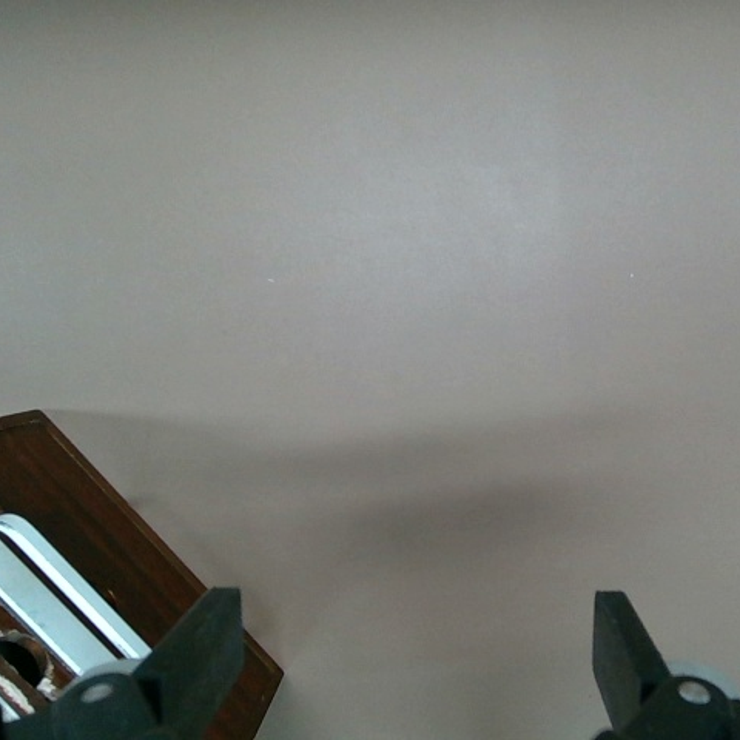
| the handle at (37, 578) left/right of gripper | left |
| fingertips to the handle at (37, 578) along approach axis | 241 mm |
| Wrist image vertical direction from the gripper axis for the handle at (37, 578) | down |
